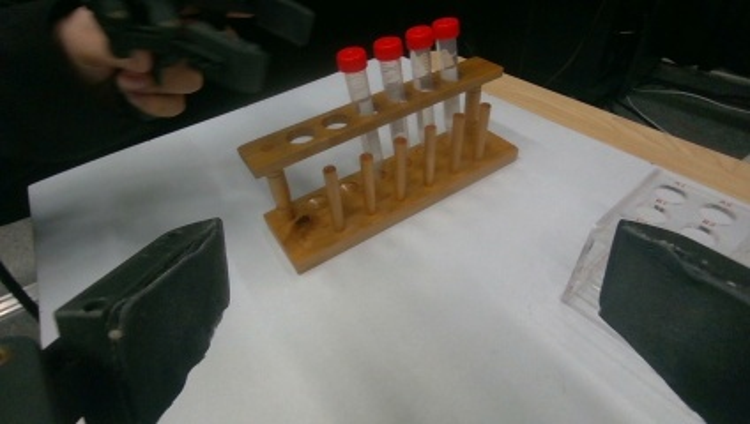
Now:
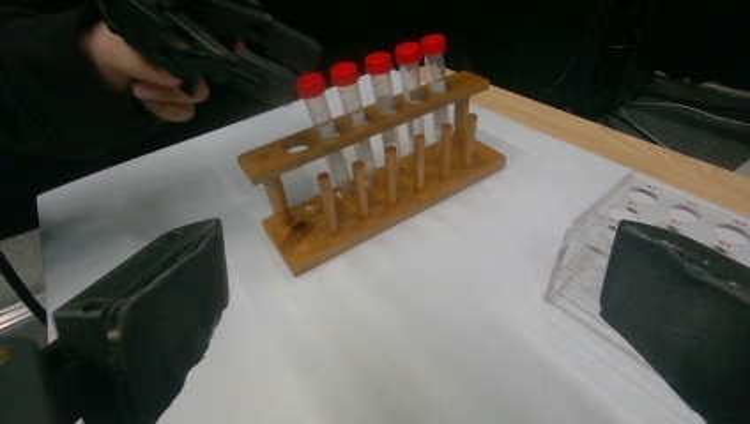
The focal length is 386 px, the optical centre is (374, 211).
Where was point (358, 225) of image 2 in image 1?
[365, 220]
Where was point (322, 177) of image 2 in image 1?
[328, 170]
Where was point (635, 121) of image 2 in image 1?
[641, 108]
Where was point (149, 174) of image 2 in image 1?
[145, 163]
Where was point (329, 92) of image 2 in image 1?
[335, 79]
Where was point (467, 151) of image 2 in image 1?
[479, 142]
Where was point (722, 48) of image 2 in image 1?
[732, 34]
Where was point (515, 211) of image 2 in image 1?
[529, 205]
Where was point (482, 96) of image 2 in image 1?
[493, 83]
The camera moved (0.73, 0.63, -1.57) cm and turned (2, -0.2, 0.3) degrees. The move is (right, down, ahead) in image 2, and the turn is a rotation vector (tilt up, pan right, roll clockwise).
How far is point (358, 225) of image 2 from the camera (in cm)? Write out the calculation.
Match in image 1: (365, 220)
Lens distortion: small
Corrected for the turn = (365, 220) rotated by (-2, 0.2, -0.3) degrees = (366, 234)
Shift in y = 234 - 225 = 9 px, too small to triangulate
Depth ≈ 33.1 cm
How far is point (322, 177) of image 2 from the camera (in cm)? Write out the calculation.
Match in image 1: (328, 170)
Lens distortion: small
Corrected for the turn = (328, 170) rotated by (-2, 0.2, -0.3) degrees = (329, 184)
Shift in x = 329 - 322 = 7 px, too small to triangulate
Depth ≈ 28.8 cm
